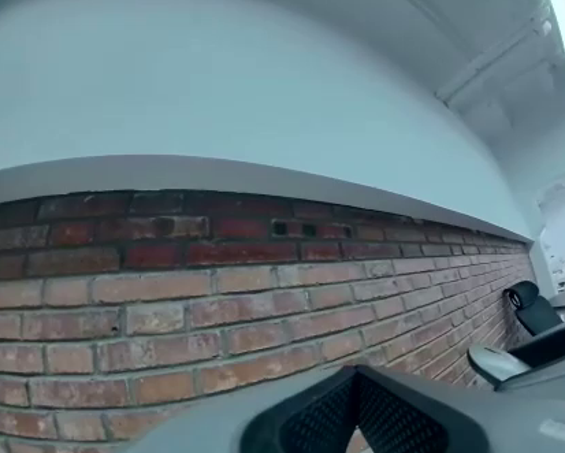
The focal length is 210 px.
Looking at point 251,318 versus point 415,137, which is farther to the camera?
point 415,137

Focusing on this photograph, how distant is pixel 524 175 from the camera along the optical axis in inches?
59.87

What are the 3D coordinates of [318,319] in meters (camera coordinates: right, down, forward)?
(0.070, 0.202, 0.417)

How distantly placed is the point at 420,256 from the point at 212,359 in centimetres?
69.2

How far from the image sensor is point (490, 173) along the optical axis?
123.4 cm

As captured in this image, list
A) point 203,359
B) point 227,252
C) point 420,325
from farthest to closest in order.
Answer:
point 420,325, point 227,252, point 203,359

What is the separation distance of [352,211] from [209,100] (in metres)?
0.452

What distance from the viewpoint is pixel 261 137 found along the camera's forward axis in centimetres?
41.7

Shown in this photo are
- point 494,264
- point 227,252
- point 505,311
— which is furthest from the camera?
point 494,264

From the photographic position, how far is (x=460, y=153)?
968 mm

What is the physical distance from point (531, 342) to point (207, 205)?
59.0cm

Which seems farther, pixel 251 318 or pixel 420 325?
pixel 420 325

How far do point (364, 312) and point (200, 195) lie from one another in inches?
18.74

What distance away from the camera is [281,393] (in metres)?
0.073

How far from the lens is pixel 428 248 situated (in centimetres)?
64.8

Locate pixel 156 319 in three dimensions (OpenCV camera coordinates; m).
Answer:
(-0.234, 0.152, 0.343)

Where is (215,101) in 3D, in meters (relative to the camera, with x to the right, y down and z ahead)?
(-0.147, -0.257, 0.426)

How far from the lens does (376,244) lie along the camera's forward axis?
57.0 cm

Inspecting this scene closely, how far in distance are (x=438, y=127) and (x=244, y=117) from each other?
117.5 cm

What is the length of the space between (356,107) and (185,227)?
612mm

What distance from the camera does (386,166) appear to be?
0.530 meters

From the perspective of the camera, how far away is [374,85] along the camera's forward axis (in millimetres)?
822

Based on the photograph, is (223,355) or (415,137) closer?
(223,355)
